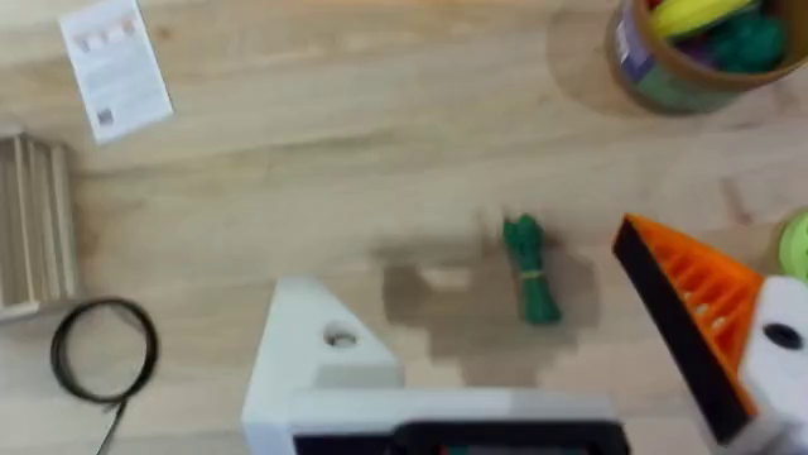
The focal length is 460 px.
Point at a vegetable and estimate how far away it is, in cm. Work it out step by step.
Pixel: (530, 268)
Opposite edges: (519, 216), (542, 324)
Apparent size = √((542 − 519)² + (324 − 216)²) = 110 px
Actual size ≈ 10.2 cm
Depth = focal length × actual size / apparent size = 460 × 10.2 / 110 = 42.7 cm
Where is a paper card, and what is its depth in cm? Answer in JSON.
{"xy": [116, 68], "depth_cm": 55.0}
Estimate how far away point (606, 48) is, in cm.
47.1
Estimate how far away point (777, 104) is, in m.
0.438
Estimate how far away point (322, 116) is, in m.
0.487
